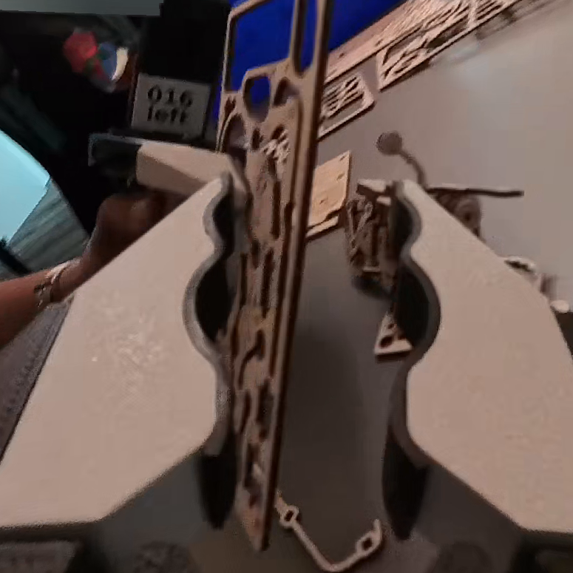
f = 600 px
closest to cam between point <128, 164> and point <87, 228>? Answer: point <128, 164>
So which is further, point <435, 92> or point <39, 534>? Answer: point <435, 92>
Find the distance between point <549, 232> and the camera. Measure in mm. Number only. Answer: 258
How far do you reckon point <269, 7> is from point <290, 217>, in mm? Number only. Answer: 565
